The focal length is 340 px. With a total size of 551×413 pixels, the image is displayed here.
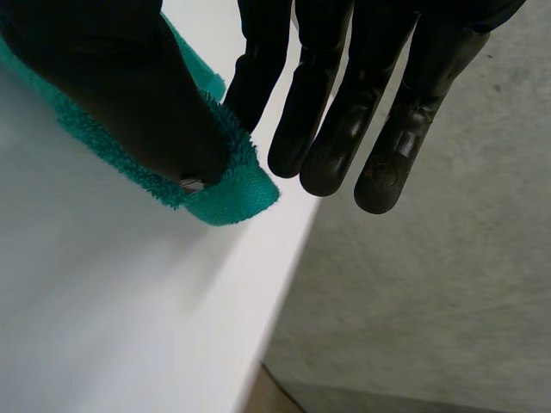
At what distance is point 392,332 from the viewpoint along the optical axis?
35.85 inches

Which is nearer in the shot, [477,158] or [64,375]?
[64,375]

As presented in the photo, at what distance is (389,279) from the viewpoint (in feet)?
2.682

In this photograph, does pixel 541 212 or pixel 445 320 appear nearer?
pixel 541 212

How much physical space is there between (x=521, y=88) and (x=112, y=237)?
0.634 m

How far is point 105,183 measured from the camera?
181 mm

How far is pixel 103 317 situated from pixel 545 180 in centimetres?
71.8

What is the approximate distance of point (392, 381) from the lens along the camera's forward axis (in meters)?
1.019

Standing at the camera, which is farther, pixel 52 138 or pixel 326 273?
pixel 326 273

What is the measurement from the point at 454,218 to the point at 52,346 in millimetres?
715

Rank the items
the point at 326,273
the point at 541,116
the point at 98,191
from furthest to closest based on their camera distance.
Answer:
1. the point at 326,273
2. the point at 541,116
3. the point at 98,191

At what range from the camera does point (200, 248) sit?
22.4cm

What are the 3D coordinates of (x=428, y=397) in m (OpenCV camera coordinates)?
(0.466, 0.579, 1.004)

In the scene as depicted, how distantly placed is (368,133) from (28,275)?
0.606 meters

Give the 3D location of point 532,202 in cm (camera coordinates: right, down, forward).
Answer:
(48.0, -0.2, 62.0)

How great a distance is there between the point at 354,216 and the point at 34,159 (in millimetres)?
669

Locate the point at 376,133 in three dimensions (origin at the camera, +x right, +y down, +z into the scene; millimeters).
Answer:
(198, -133, 644)

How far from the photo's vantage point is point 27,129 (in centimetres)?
15.6

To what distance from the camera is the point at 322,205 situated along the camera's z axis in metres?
0.768

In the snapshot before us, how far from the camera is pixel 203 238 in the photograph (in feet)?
0.748

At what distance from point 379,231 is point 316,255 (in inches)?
6.81

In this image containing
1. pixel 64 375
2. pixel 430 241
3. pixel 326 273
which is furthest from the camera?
pixel 326 273

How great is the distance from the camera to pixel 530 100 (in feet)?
1.771
